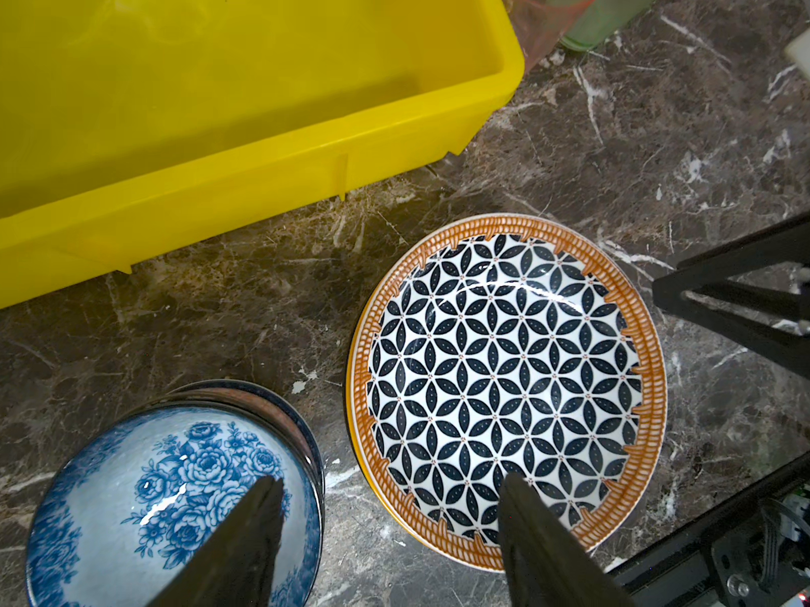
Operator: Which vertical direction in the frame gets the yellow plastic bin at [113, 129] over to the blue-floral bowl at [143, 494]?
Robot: down
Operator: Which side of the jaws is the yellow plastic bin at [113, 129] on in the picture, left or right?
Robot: left
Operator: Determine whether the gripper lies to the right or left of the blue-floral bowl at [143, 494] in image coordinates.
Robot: right
